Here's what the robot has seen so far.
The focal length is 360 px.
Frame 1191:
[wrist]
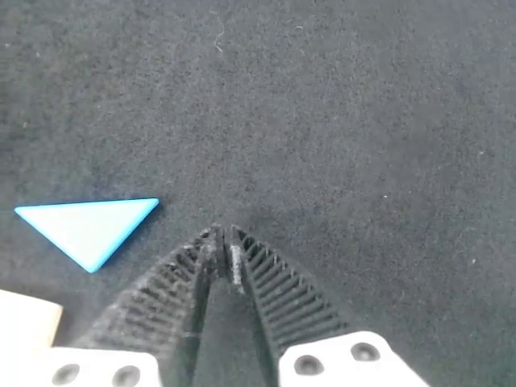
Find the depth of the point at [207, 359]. 137 millimeters
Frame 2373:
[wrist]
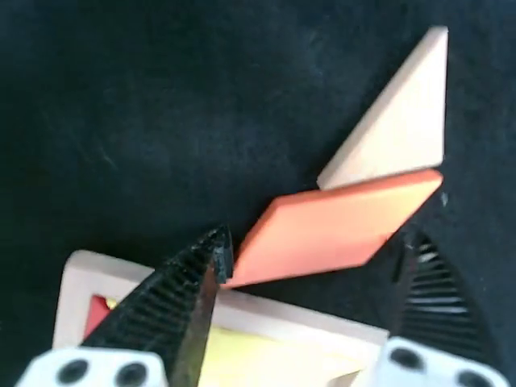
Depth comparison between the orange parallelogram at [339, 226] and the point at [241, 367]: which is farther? The point at [241, 367]
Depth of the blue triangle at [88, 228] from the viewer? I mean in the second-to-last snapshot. 128 millimeters
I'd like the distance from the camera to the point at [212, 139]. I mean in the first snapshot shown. 146 millimeters
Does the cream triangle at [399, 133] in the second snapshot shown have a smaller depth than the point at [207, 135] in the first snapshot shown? Yes
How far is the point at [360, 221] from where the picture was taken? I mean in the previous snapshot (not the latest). 154 millimeters
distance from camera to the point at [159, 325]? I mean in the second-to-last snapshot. 86 millimeters
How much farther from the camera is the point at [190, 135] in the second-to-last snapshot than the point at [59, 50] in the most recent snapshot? 51 millimeters
